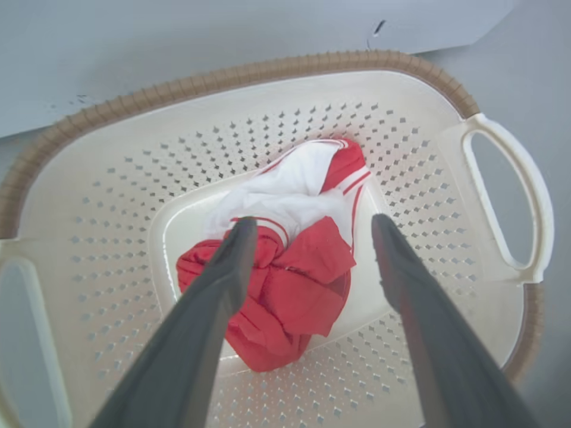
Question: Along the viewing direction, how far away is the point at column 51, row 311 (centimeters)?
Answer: Around 17.3 cm.

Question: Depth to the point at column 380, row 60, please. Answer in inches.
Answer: The camera is 7.4 in from the point at column 380, row 60.

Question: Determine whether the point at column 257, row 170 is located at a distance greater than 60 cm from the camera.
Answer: no

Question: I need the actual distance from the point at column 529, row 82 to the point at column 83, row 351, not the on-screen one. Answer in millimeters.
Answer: I get 544 mm.

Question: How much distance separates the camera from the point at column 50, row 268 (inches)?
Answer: The depth is 7.1 in.

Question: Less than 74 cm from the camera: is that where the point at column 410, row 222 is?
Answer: yes

